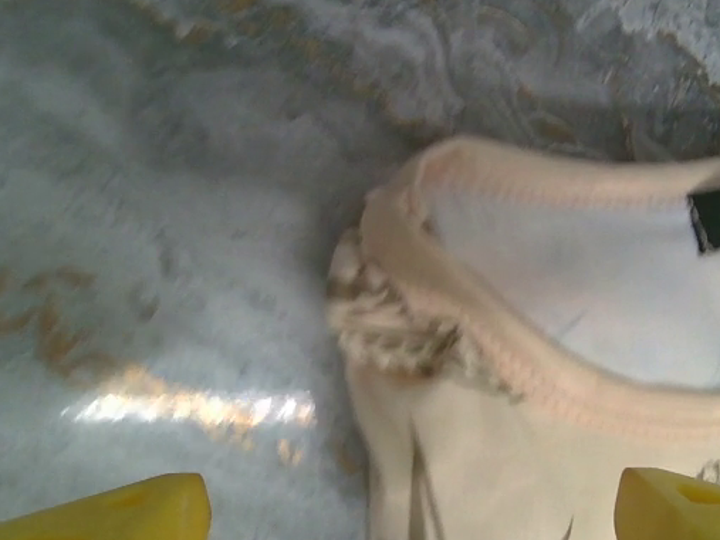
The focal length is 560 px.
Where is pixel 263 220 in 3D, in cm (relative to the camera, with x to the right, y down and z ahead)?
(-2.0, -1.0, 12.1)

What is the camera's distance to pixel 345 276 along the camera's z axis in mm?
118

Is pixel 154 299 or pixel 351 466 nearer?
pixel 154 299

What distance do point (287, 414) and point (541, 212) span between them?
0.08m

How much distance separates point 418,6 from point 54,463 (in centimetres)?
12.3

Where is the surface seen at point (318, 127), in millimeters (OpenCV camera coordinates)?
(-8, -30, 119)

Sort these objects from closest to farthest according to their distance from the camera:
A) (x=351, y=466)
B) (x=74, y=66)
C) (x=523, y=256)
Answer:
(x=74, y=66) < (x=523, y=256) < (x=351, y=466)

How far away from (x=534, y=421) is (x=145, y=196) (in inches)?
3.75

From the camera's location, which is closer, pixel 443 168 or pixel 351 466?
pixel 443 168

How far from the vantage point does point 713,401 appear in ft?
0.44

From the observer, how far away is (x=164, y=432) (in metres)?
0.13

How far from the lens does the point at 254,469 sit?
0.449 ft

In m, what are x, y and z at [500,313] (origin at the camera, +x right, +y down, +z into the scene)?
(0.030, 0.009, 0.117)

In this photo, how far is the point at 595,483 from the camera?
0.13 m

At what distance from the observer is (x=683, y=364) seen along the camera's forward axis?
0.430ft

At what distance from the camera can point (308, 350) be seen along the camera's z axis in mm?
133

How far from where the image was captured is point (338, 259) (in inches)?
4.67

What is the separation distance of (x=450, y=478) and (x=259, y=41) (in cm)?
9.7

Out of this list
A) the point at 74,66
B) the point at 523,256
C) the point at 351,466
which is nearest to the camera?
the point at 74,66

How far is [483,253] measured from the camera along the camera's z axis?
120mm

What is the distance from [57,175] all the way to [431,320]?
77mm

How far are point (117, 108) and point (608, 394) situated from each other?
0.12 m

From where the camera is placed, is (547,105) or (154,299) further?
(547,105)
